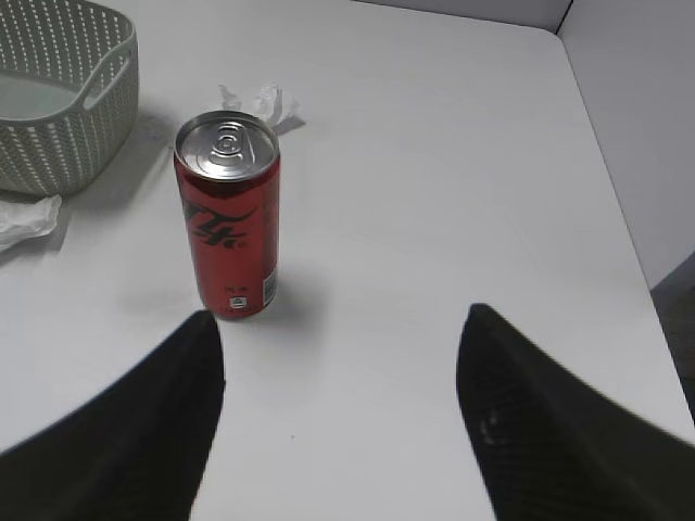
Query: open gripper how much for the cola at (228, 215)?
a. 0.01 m
b. 0.03 m
c. 0.05 m
d. 0.10 m
Result: c. 0.05 m
